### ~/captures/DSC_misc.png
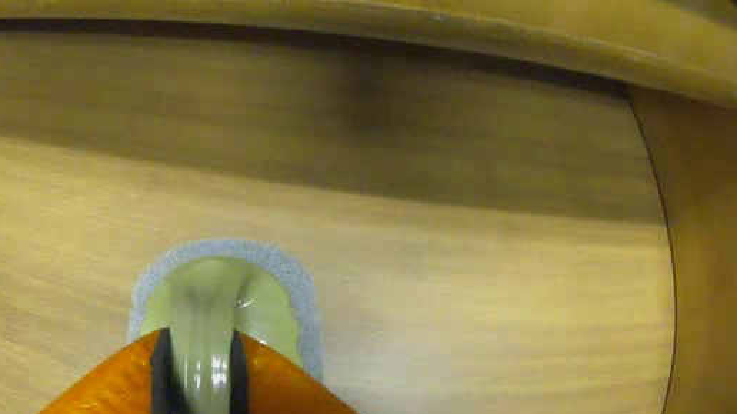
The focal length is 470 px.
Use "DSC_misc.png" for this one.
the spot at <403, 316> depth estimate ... 191 mm
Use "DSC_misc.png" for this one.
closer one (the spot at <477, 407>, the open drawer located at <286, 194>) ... The spot at <477, 407>
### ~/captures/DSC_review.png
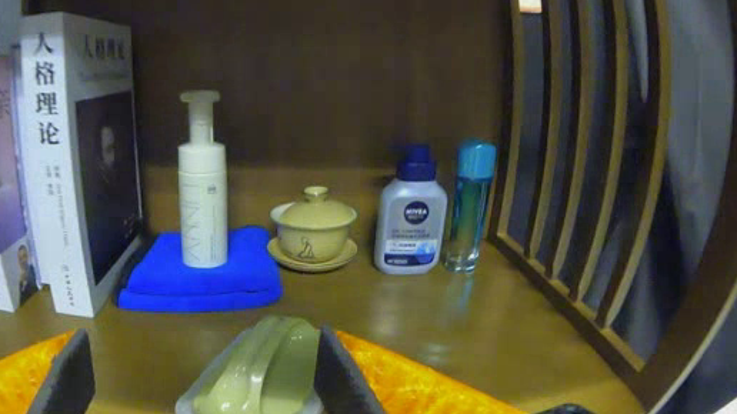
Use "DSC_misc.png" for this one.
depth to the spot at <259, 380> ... 112 mm
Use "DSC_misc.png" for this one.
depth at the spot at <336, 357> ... 178 mm
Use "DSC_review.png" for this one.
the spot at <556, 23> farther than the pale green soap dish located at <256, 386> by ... 151 mm
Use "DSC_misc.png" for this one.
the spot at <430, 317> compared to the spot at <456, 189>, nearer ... The spot at <430, 317>
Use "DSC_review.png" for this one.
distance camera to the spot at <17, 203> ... 290 mm
